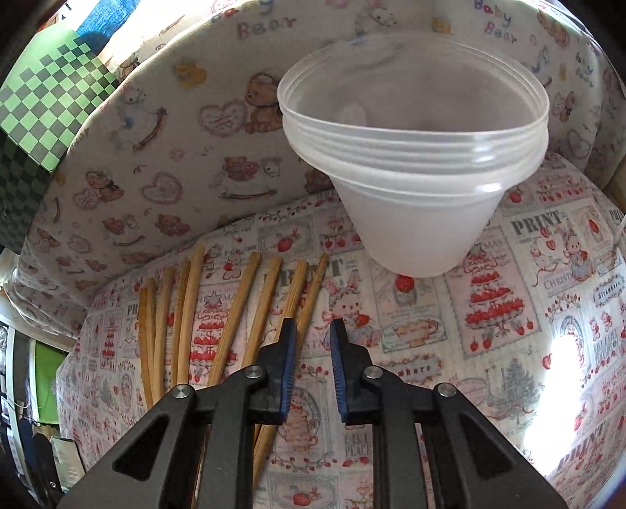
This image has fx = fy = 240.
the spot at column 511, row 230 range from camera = 4.6 in.
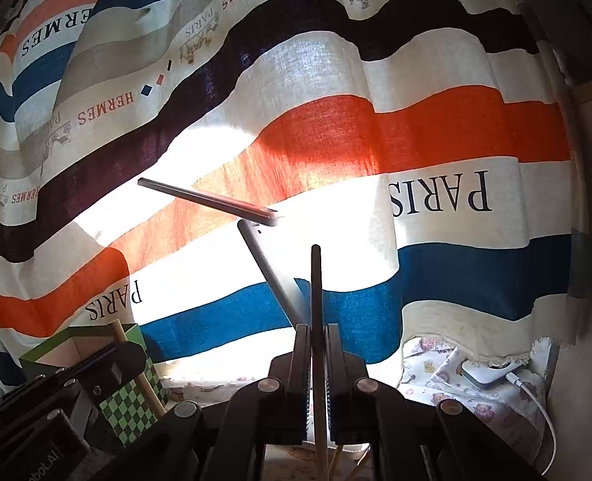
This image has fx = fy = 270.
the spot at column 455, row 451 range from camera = 1.6 in.
